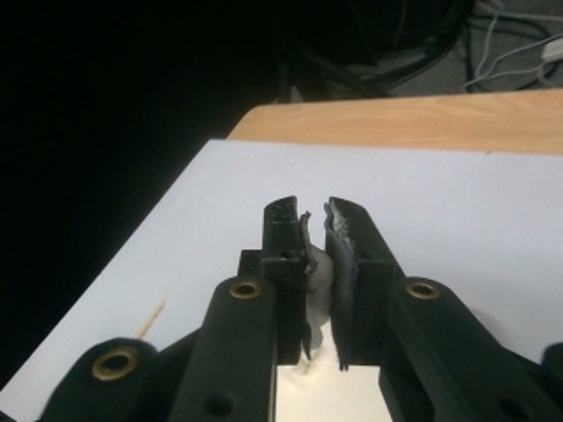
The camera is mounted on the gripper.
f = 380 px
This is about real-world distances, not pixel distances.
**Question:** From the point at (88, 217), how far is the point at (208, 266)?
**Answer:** 25.7 inches

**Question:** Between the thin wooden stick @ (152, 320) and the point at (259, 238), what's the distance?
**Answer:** 5.5 inches

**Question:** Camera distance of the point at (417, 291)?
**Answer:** 2.8 inches

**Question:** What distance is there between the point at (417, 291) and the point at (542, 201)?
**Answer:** 9.5 inches

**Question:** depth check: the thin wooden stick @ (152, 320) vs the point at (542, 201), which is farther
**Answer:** the thin wooden stick @ (152, 320)

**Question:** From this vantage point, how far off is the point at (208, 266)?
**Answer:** 15.7 inches

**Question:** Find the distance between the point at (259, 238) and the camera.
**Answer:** 15.2 inches

